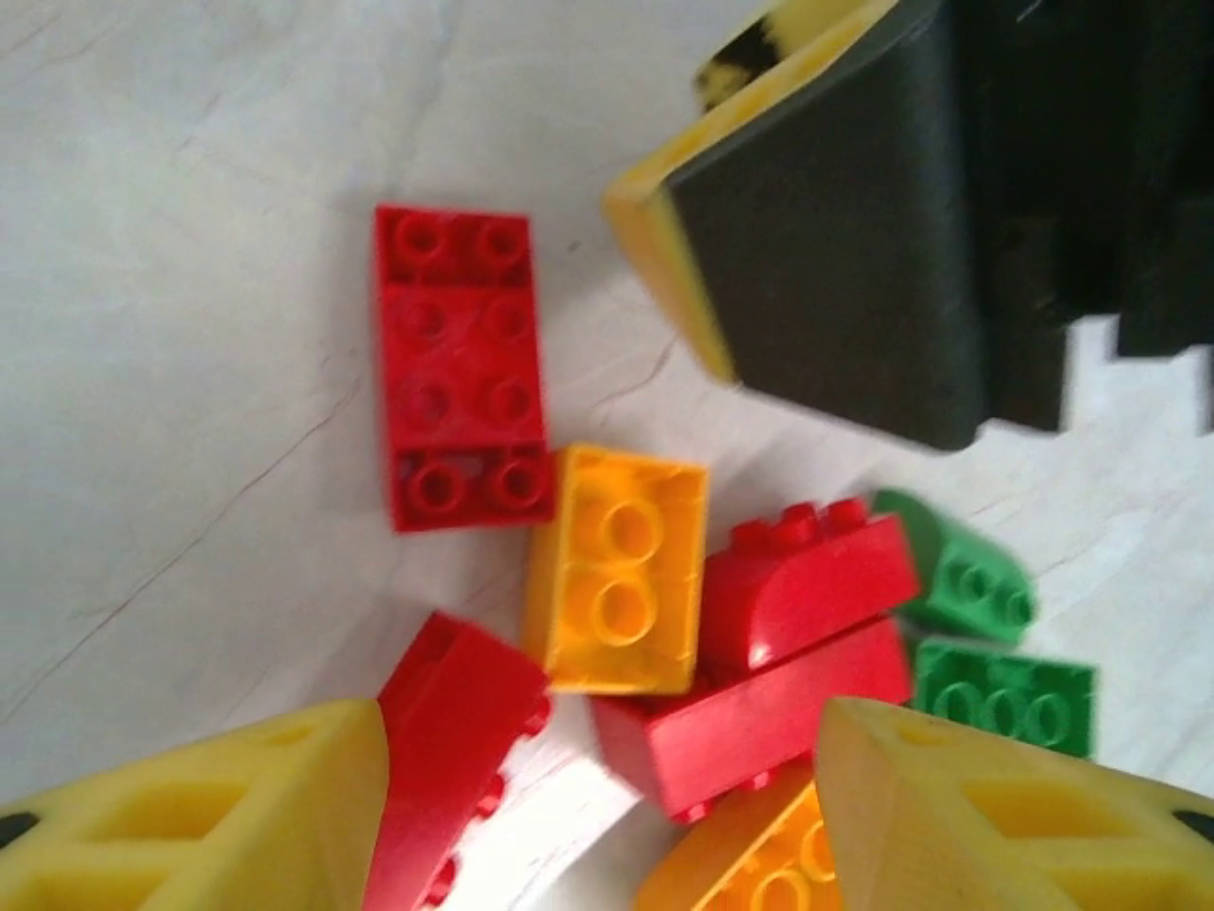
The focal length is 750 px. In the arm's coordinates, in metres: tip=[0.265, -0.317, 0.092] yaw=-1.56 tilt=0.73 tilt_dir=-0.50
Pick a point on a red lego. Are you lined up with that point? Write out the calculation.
Red lego: pixel (793, 579)
Going straight down, the gripper lands at: (500, 694)
Error right in the image ≈ 0.062 m
Error up in the image ≈ 0.019 m
Image right, in the arm's axes = (cos(yaw), sin(yaw)) = (cos(-1.56), sin(-1.56)) = (0.011, -1.000)
Image up, in the arm's axes = (-sin(yaw), cos(yaw)) = (1.000, 0.011)
Move = error right * image right + error up * image up = 0.062 * (0.011, -1.000) + 0.019 * (1.000, 0.011) = (0.020, -0.062) m
Target = tip + move = (0.265, -0.317) + (0.020, -0.062) = (0.285, -0.379) m
Length of the move = sqrt(0.020^2 + (-0.062)^2) = 0.065 m
Lined up (within 0.02 m)? 0.065 >= 0.02, so no
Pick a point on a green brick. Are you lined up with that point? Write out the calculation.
Green brick: pixel (979, 596)
Going straight down, the gripper lands at: (500, 694)
Error right in the image ≈ 0.129 m
Error up in the image ≈ 0.015 m
Image right, in the arm's axes = (cos(yaw), sin(yaw)) = (cos(-1.56), sin(-1.56)) = (0.011, -1.000)
Image up, in the arm's axes = (-sin(yaw), cos(yaw)) = (1.000, 0.011)
Move = error right * image right + error up * image up = 0.129 * (0.011, -1.000) + 0.015 * (1.000, 0.011) = (0.016, -0.129) m
Target = tip + move = (0.265, -0.317) + (0.016, -0.129) = (0.281, -0.446) m
Length of the move = sqrt(0.016^2 + (-0.129)^2) = 0.130 m
Lined up (within 0.02 m)? 0.130 >= 0.02, so no
